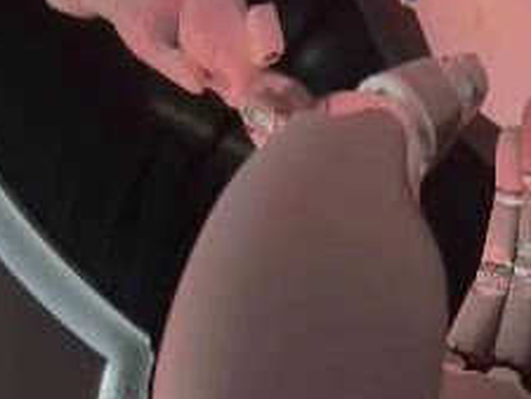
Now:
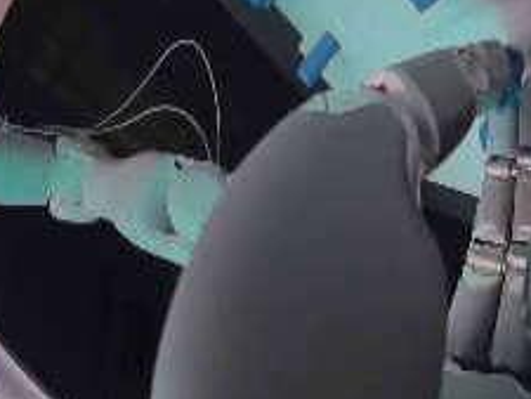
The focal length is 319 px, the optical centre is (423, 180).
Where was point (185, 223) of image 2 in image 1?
[194, 41]
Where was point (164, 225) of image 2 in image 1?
[169, 38]
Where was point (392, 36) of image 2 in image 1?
out of view
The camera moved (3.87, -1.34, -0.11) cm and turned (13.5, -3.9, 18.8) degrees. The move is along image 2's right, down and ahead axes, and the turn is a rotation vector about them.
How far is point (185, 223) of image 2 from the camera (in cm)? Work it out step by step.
Match in image 1: (194, 41)
Lens distortion: too large to triangulate
Depth: about 31.8 cm
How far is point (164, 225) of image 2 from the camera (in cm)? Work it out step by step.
Match in image 1: (169, 38)
Lens distortion: too large to triangulate
Depth: about 33.3 cm
